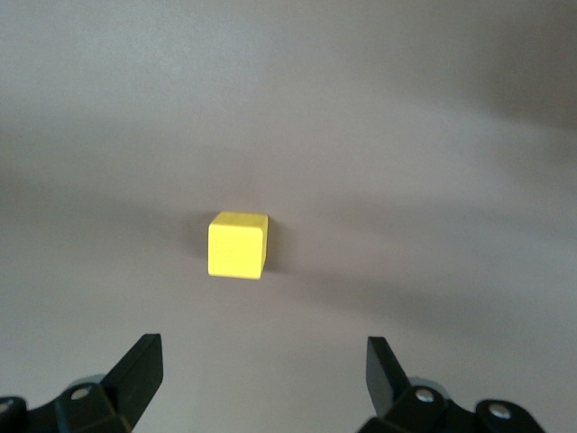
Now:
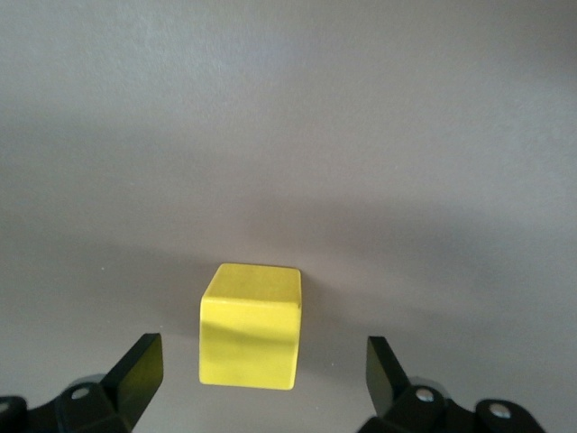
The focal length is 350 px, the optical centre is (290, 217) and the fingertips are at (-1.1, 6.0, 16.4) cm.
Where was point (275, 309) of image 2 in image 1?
[251, 231]
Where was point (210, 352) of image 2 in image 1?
[215, 256]
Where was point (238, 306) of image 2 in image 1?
[230, 228]
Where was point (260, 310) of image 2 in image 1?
[242, 231]
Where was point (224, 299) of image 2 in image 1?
[222, 224]
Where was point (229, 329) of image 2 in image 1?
[225, 242]
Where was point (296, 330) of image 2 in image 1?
[262, 242]
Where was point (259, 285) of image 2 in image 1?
[243, 220]
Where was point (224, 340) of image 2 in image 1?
[223, 248]
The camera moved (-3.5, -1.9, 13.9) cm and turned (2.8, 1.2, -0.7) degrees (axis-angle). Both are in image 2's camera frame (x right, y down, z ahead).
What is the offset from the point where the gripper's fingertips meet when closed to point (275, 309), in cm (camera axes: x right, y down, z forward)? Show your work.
Match in image 1: (251, 231)
Lens distortion: small
Corrected for the turn = (251, 231) rotated by (-2.8, -1.2, 0.7) degrees = (243, 248)
Shift in y = 248 - 309 = -61 px
Pixels from centre = 248 - 217 = 31 px
Depth = (focal length × move down - pixels from centre × move ahead) / shift = (350 × (-1.9) - 31 × 13.9) / (-61) = (-665 - 430.9) / (-61) = -1095.9 / (-61) = 18.0 cm
Right of the camera = (x - centre x) × depth / focal length = (275 - 290) × 18.0 / 350 = -0.8 cm
Down from the camera = (y - centre y) × depth / focal length = (309 - 217) × 18.0 / 350 = 4.7 cm
Offset = (right, down, depth) - fingertips = (-0.8, 4.7, 18.0) - (-1.1, 6.0, 16.4) = (0.3, -1.3, 1.6) cm
If I closed now, would that point be between the fingertips? no
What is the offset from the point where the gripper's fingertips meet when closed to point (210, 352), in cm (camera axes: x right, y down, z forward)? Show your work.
Match in image 1: (215, 256)
Lens distortion: small
Corrected for the turn = (215, 256) rotated by (-2.8, -1.2, 0.7) degrees = (206, 273)
Shift in y = 273 - 352 = -79 px
Pixels from centre = 273 - 217 = 56 px
Depth = (focal length × move down - pixels from centre × move ahead) / shift = (350 × (-1.9) - 56 × 13.9) / (-79) = (-665 - 778.4) / (-79) = -1443.4 / (-79) = 18.3 cm
Right of the camera = (x - centre x) × depth / focal length = (210 - 290) × 18.3 / 350 = -4.2 cm
Down from the camera = (y - centre y) × depth / focal length = (352 - 217) × 18.3 / 350 = 7.1 cm
Offset = (right, down, depth) - fingertips = (-4.2, 7.1, 18.3) - (-1.1, 6.0, 16.4) = (-3.1, 1.1, 1.9) cm
If I closed now, would that point be between the fingertips? no
